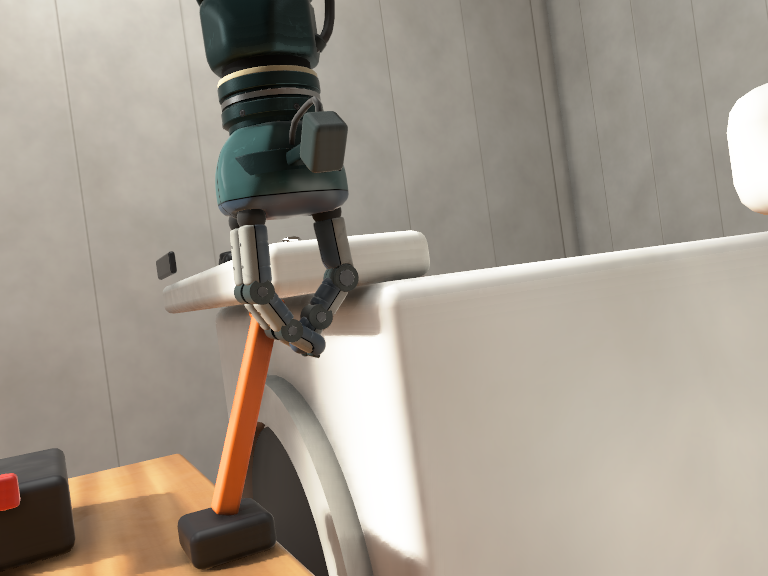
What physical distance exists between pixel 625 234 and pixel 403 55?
0.91 metres

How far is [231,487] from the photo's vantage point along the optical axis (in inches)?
15.50

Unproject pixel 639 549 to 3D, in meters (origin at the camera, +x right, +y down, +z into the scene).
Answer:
(0.283, 0.289, 0.728)

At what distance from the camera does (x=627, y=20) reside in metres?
2.02

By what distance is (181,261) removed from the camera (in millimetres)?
1693

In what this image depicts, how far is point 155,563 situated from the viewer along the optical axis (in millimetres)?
392

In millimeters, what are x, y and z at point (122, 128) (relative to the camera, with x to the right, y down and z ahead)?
(-655, -400, 1649)

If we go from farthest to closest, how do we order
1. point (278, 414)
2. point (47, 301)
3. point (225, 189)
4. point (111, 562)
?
point (47, 301)
point (278, 414)
point (111, 562)
point (225, 189)

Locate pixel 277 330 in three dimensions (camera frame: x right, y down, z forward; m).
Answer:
(-0.061, 0.024, 0.375)

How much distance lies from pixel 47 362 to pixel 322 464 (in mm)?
1080

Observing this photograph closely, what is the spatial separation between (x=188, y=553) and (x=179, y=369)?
1.36 m

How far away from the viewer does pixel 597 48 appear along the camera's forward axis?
213.6 cm

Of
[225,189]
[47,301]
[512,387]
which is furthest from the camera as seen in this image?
[47,301]

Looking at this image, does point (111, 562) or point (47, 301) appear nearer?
point (111, 562)

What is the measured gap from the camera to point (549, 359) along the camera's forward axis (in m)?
0.69

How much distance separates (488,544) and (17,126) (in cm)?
146.1

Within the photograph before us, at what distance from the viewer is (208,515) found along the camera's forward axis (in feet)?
1.31

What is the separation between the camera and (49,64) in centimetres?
158.2

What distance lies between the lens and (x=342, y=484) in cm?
72.5

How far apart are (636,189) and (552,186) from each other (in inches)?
11.76

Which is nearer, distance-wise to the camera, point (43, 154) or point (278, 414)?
point (278, 414)

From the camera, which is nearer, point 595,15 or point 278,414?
point 278,414

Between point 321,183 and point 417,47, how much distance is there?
5.986 feet
